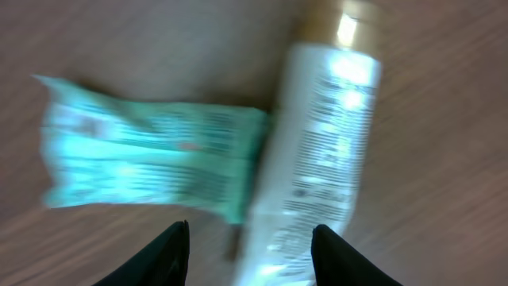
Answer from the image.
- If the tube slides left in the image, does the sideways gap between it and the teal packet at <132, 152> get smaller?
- Yes.
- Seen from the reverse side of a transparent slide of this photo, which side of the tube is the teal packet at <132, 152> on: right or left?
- Right.
